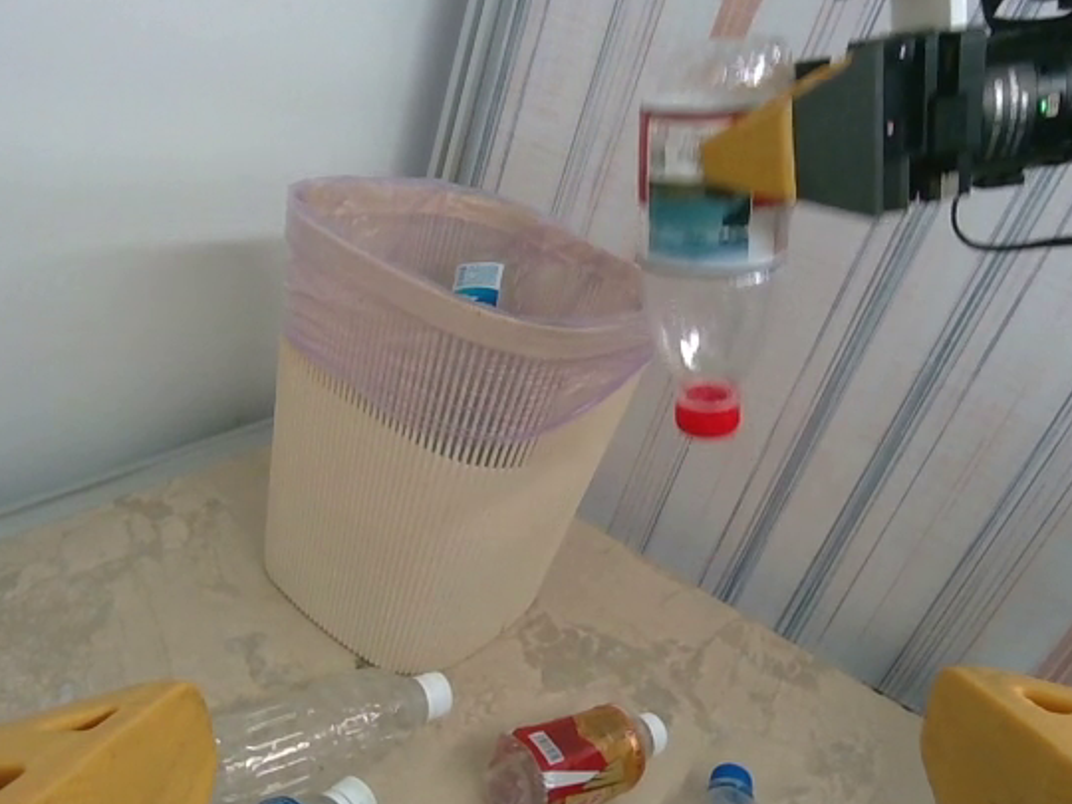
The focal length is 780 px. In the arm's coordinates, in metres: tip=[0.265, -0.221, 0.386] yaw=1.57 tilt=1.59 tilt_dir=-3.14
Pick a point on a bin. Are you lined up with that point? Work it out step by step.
Bin: at (431, 491)
Spot straight below the gripper: below the image
Error right in the image ~ -0.028 m
Error up in the image ~ 0.364 m
Image right, in the arm's axes = (cos(yaw), sin(yaw)) = (cos(1.57), sin(1.57)) = (0.001, 1.000)
Image up, in the arm's axes = (-sin(yaw), cos(yaw)) = (-1.000, 0.001)
Move = error right * image right + error up * image up = -0.028 * (0.001, 1.000) + 0.364 * (-1.000, 0.001) = (-0.364, -0.028) m
New position = tip + move = (0.265, -0.221) + (-0.364, -0.028) = (-0.099, -0.249) m
Length of the move = sqrt((-0.364)**2 + (-0.028)**2) = 0.365 m
Lined up (within 0.02 m)? 0.365 >= 0.02, so no
